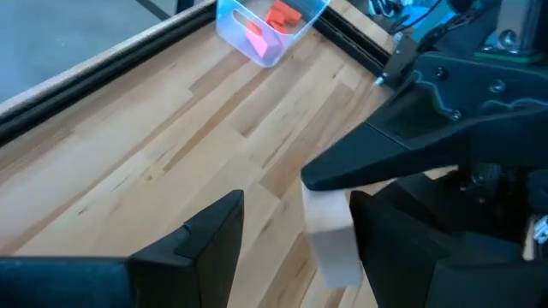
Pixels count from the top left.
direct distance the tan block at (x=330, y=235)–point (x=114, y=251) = 10.8 in
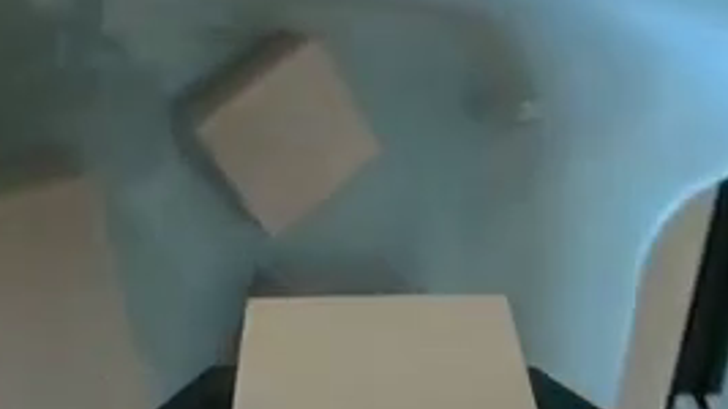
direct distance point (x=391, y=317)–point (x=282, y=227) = 3.6 in
